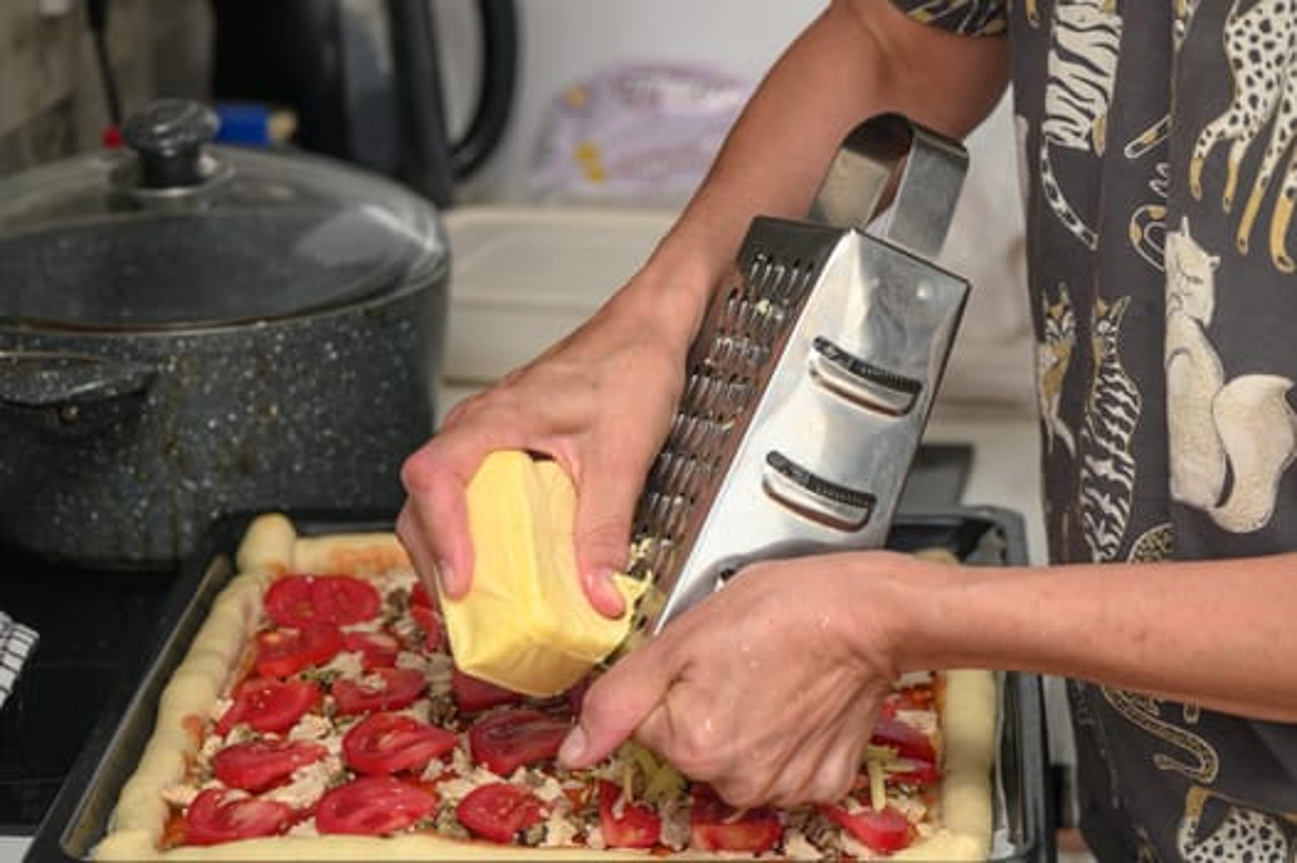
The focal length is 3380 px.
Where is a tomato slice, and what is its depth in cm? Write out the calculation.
Pixel: (373, 807)
Endpoints: (316, 812), (435, 800)
Span in the image = √((435 - 316)² + (812 - 800)²) = 120 px
True span ≈ 4.7 cm
Depth = focal length × true span / span in the image = 3380 × 4.7 / 120 = 132.4 cm
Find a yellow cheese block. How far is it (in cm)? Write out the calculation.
Pixel: (528, 583)
Endpoints: (514, 452), (541, 694)
Span in the image = √((541 - 514)² + (694 - 452)²) = 244 px
True span ≈ 9.6 cm
Depth = focal length × true span / span in the image = 3380 × 9.6 / 244 = 133.0 cm
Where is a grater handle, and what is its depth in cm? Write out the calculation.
Pixel: (913, 186)
Endpoints: (824, 176), (960, 188)
Span in the image = √((960 - 824)² + (188 - 176)²) = 137 px
True span ≈ 5.5 cm
Depth = focal length × true span / span in the image = 3380 × 5.5 / 137 = 135.7 cm
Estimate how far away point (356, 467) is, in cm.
168.9
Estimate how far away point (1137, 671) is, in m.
1.248
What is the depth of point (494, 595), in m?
1.327
